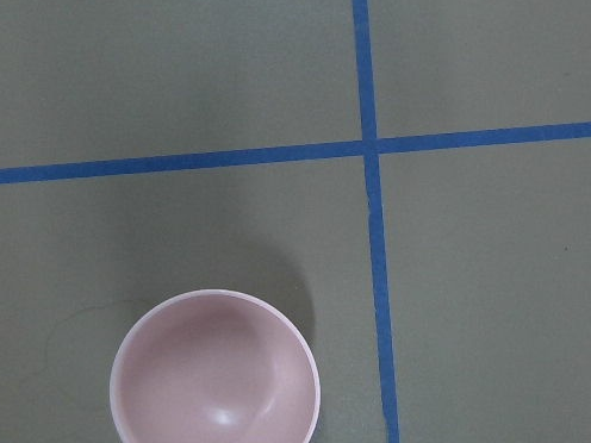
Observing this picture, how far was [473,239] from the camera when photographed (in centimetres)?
36.3

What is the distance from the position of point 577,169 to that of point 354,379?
0.674 feet

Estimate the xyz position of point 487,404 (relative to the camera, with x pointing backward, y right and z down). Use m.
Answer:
(-0.365, 0.131, 0.124)

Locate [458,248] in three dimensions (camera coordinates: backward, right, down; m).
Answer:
(-0.364, 0.109, 0.018)

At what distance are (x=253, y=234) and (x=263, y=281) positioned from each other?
3.3cm

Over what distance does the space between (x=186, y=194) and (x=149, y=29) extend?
0.112 meters

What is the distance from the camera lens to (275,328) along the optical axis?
0.342m

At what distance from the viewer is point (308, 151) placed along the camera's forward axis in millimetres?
367

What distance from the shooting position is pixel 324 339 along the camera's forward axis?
0.371 m

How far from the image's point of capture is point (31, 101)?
375mm

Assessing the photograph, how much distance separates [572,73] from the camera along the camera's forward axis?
1.171 ft

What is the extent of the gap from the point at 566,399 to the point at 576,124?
0.610ft

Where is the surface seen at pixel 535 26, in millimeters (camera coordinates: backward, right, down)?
(-358, 159, -129)

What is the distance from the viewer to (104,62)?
0.372 m

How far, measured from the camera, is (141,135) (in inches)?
14.66

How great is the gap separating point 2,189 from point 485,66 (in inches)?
13.05

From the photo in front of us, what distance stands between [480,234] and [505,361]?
0.290ft

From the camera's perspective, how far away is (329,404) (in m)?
0.372

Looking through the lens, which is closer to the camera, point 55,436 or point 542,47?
point 542,47
